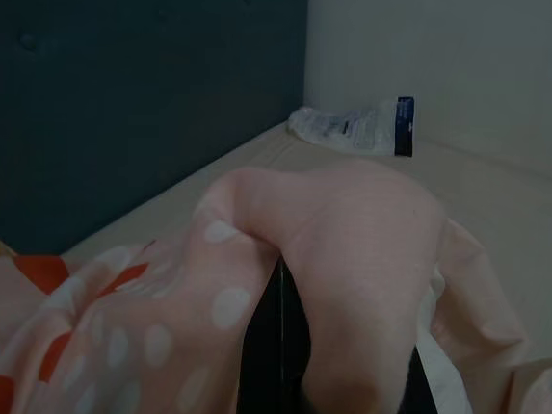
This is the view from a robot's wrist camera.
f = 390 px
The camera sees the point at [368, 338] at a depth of 2.6 inches.
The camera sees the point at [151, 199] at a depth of 29.3 inches.
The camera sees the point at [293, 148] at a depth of 35.3 inches.
